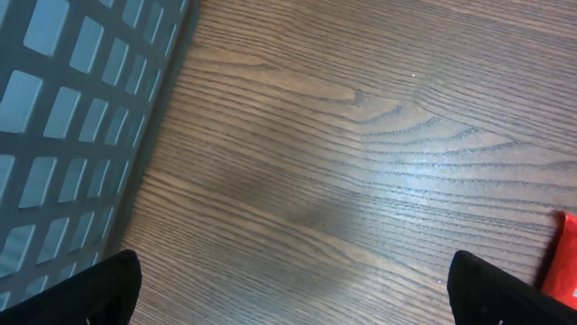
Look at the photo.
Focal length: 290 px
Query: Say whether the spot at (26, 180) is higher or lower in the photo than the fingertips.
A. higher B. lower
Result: A
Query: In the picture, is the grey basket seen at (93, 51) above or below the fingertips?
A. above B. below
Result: A
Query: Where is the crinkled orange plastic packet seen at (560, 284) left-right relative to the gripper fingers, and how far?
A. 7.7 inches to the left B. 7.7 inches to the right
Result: B
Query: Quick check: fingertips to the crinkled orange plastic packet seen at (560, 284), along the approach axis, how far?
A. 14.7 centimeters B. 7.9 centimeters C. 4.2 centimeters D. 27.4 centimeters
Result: B
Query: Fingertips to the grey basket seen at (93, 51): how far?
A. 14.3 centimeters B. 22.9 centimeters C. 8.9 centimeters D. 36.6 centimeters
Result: A
